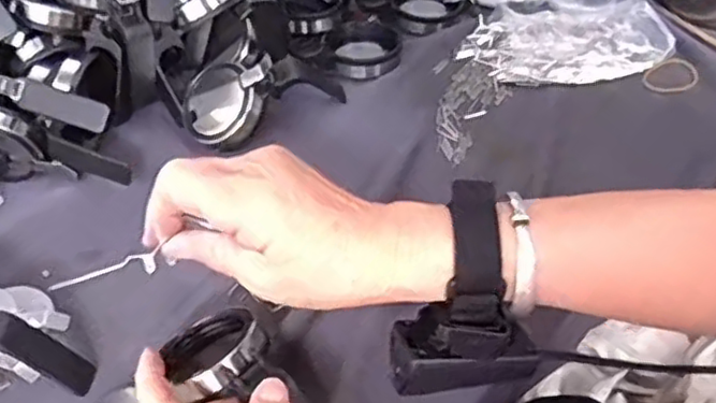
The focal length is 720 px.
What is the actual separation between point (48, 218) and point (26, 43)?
5.70 inches

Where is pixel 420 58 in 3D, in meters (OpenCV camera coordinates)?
(0.058, -0.131, 0.660)

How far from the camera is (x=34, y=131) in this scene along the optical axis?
550mm

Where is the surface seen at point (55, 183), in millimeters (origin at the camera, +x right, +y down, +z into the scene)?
(-238, -14, 574)

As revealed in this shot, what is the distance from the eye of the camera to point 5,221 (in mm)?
552

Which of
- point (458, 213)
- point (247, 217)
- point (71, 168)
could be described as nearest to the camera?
point (247, 217)

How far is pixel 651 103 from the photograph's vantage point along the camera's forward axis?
1.993ft

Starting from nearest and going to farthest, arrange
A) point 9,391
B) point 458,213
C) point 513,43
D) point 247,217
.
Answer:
point 247,217, point 458,213, point 9,391, point 513,43

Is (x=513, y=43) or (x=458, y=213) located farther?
(x=513, y=43)

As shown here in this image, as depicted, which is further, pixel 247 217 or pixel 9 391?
pixel 9 391

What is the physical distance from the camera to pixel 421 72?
647 mm

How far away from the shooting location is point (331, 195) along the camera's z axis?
335mm

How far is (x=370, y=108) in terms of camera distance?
24.47 inches

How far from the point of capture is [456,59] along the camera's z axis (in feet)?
2.148

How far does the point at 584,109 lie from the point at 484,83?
9.0 centimetres

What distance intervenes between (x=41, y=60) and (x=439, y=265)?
0.406 metres

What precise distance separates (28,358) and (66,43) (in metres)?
0.277

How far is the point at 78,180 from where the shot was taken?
1.875ft

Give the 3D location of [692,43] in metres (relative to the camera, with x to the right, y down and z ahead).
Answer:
(0.300, -0.141, 0.635)

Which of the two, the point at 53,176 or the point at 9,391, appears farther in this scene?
the point at 53,176

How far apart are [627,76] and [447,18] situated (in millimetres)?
180

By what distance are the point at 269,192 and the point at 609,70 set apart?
422mm

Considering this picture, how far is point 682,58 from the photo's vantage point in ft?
2.041
